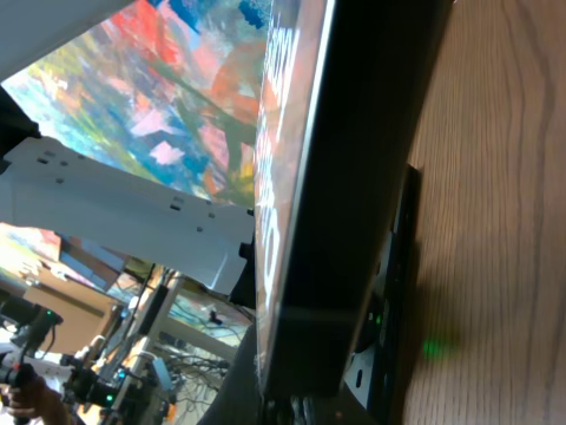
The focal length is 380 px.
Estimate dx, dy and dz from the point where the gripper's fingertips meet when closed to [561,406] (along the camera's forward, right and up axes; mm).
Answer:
(135, 168, -80)

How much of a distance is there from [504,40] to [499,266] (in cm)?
30.5

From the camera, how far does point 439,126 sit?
0.49 meters

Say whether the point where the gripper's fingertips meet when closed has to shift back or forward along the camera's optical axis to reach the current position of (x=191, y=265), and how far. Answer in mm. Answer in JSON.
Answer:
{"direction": "forward", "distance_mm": 208}

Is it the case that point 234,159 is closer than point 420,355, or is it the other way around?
point 420,355

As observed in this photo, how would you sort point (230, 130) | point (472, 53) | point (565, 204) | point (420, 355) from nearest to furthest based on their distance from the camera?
point (565, 204) < point (420, 355) < point (472, 53) < point (230, 130)

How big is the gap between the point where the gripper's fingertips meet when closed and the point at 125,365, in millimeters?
1438

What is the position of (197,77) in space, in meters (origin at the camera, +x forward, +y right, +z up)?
(0.957, -0.217, 0.342)

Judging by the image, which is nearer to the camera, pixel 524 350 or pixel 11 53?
pixel 11 53

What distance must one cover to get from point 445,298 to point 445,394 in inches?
3.24

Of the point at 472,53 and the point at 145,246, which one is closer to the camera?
the point at 145,246

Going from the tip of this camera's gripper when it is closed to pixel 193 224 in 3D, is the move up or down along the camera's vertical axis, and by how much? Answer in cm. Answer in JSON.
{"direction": "up", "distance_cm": 2.5}

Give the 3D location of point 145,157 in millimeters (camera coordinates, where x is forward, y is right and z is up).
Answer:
(1326, -484, 193)

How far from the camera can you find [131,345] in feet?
4.57

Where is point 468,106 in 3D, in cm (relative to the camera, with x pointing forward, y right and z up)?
(45.8, 21.9, 12.5)

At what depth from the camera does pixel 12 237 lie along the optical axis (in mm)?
2957

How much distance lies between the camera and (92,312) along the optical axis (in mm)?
3622

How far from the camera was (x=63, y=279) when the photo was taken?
3515mm

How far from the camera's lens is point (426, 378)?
320 millimetres

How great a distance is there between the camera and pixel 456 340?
313 mm

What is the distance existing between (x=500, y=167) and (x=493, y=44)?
0.21 m

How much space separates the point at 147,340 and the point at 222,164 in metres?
0.67

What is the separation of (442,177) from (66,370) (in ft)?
4.32

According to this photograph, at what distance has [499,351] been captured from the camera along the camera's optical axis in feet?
0.91

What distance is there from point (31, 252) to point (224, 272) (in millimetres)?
3476

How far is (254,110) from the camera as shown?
0.99 metres

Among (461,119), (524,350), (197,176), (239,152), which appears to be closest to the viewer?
(524,350)
